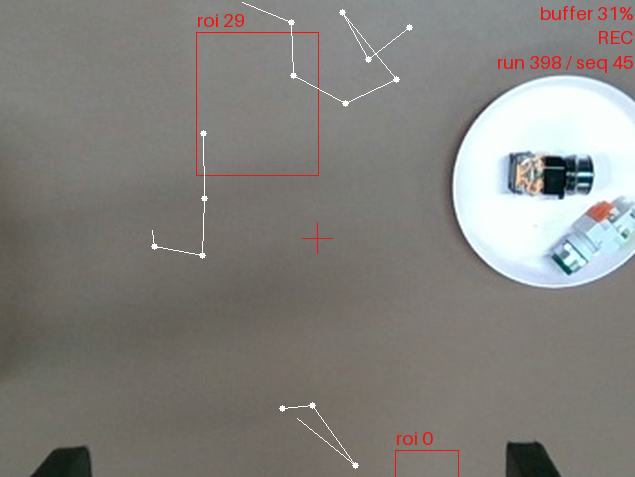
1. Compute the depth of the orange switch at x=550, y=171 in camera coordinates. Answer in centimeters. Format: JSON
{"value_cm": 58.5}
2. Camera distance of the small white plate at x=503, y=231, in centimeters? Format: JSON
{"value_cm": 62.1}
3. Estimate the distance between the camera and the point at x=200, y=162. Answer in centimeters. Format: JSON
{"value_cm": 62.1}
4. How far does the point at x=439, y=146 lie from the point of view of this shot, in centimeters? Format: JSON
{"value_cm": 61.1}
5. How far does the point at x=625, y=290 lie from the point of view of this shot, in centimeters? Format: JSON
{"value_cm": 63.5}
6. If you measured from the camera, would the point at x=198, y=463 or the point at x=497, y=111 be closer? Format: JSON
{"value": "point at x=497, y=111"}
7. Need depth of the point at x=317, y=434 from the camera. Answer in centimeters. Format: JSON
{"value_cm": 67.9}
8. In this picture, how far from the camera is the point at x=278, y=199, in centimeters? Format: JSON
{"value_cm": 62.6}
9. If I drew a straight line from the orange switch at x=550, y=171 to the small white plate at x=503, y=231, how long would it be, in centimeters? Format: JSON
{"value_cm": 7.0}
